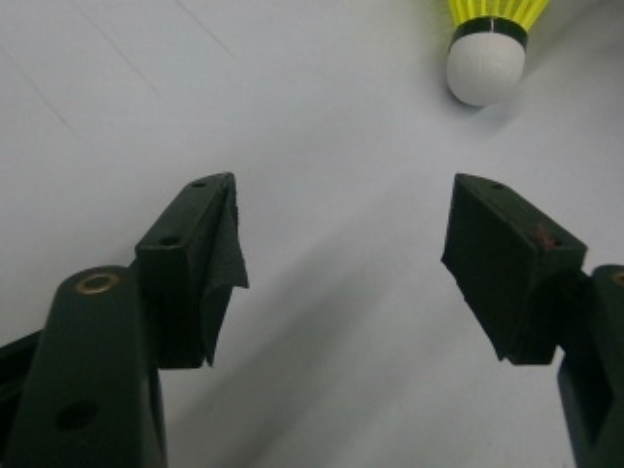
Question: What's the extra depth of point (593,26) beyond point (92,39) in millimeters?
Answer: Point (593,26) is more remote from the camera than point (92,39) by 33 millimeters.

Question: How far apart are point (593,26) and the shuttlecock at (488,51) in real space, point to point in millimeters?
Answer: The segment joining point (593,26) and the shuttlecock at (488,51) has a length of 88 millimeters.

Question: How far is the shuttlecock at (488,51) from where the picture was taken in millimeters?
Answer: In camera coordinates, the shuttlecock at (488,51) has a depth of 142 millimeters.

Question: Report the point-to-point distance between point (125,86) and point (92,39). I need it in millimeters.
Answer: The distance separating point (125,86) and point (92,39) is roughly 24 millimeters.

